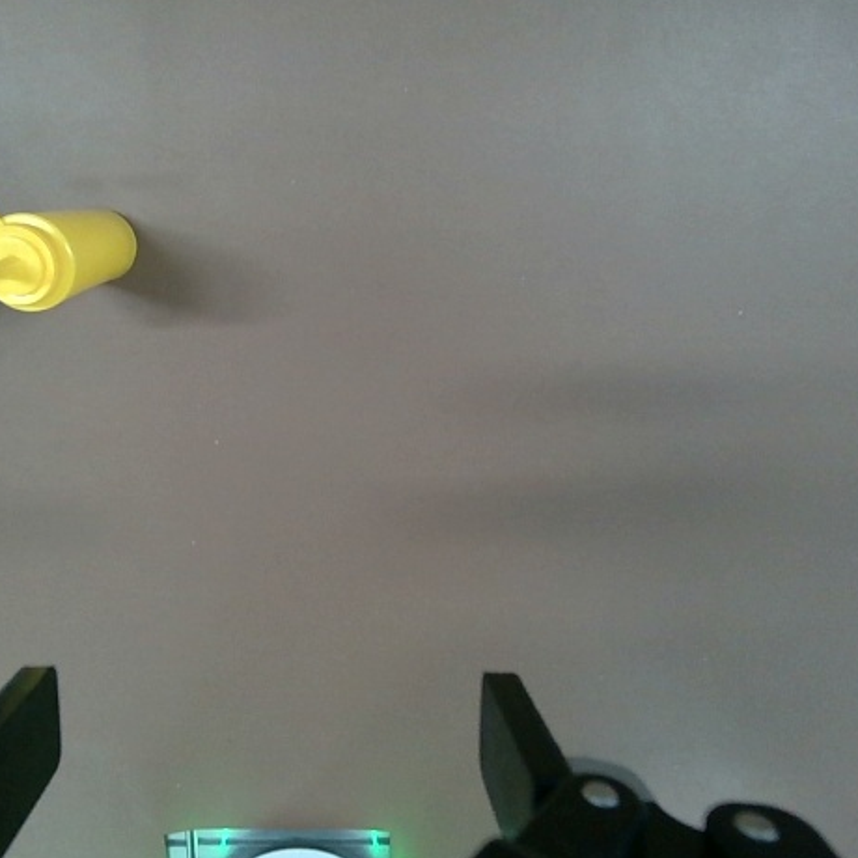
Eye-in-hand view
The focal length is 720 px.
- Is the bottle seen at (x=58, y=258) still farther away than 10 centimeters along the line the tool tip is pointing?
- yes
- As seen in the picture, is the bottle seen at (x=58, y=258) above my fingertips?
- Yes.
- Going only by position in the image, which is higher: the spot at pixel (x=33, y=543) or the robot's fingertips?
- In the image, the spot at pixel (x=33, y=543) appears higher than the robot's fingertips.
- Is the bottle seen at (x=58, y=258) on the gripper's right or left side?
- Left, as far as I can tell.
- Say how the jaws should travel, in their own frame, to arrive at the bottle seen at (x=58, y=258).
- It's 11.7 centimeters left, 11.8 centimeters up and 20.3 centimeters forward.
